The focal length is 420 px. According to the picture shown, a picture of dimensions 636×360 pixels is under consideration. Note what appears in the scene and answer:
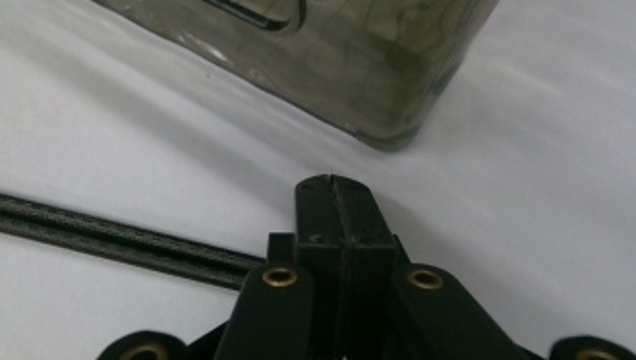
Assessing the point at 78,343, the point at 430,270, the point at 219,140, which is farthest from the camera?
the point at 219,140

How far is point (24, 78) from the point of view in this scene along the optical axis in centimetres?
12.2

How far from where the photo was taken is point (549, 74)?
0.132m

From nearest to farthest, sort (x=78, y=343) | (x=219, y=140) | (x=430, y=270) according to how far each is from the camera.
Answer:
(x=430, y=270)
(x=78, y=343)
(x=219, y=140)

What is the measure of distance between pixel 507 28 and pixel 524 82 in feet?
0.067

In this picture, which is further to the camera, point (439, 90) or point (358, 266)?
point (439, 90)

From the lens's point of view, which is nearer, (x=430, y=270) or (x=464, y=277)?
(x=430, y=270)

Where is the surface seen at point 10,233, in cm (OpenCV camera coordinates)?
(-8.2, 1.4, 10.5)

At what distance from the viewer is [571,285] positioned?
0.109m

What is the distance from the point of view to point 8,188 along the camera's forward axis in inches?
4.31

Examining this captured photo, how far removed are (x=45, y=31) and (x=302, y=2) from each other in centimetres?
9.4

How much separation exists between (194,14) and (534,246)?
0.108 meters

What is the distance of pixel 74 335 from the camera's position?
0.319 feet

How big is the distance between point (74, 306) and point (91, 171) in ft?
0.119

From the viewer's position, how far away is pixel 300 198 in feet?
0.283

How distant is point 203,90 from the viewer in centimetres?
12.3

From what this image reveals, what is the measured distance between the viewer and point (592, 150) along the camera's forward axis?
0.123 metres

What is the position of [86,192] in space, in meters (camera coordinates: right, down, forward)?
(-0.063, 0.003, 0.110)

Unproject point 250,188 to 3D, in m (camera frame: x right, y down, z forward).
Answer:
(-0.018, 0.002, 0.112)

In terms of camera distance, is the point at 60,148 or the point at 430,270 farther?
the point at 60,148

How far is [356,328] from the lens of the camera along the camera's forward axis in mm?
76

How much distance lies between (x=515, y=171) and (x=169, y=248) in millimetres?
95

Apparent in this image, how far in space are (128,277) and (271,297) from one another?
5.7 cm
